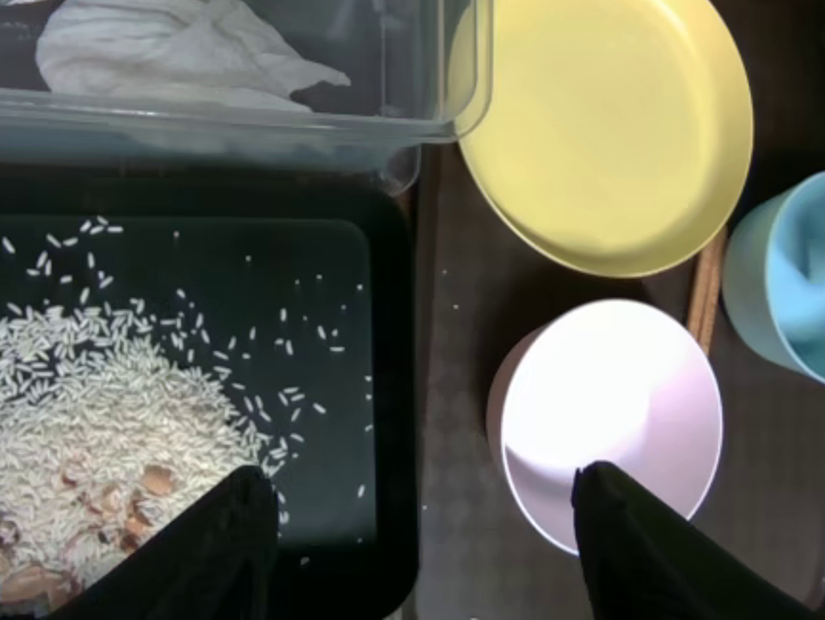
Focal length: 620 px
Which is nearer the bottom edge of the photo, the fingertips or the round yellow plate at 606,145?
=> The fingertips.
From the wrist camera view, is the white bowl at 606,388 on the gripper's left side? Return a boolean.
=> False
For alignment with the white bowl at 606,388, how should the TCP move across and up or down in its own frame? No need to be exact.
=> 10 cm right / 13 cm down.
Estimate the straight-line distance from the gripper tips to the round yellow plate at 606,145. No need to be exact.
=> 30 cm.
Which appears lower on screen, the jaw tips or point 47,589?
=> Point 47,589.
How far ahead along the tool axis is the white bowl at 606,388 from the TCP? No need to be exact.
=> 21 cm.
